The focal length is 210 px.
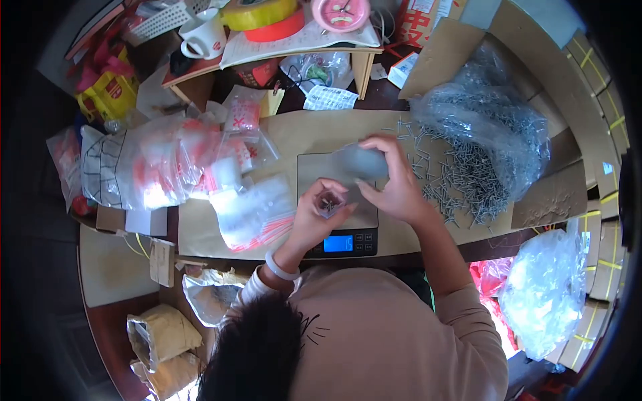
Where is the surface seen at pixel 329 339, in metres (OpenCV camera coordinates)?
(0.009, 0.158, 0.193)

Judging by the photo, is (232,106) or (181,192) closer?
(181,192)

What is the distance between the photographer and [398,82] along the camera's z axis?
470 mm

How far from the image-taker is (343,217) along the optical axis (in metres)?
0.305

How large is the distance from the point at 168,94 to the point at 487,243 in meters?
0.979

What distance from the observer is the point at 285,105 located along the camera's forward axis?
0.496 metres

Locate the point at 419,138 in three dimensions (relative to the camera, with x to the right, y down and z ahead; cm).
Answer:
(24.5, -15.4, 46.3)

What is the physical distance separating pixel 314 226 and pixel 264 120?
33.9 cm

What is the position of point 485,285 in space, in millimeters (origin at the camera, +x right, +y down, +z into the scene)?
(641, 336, 559)

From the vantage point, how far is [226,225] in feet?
1.405

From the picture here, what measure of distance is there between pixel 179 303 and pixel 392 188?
1193mm

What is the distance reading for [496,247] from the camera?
0.411 m

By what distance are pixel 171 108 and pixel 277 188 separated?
43.6 centimetres

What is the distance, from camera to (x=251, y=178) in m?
0.444

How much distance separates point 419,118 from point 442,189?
0.192 metres

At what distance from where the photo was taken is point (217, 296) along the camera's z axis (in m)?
0.623

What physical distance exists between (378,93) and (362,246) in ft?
1.307

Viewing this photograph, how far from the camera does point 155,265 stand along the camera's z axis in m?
0.548

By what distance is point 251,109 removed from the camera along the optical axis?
459 mm
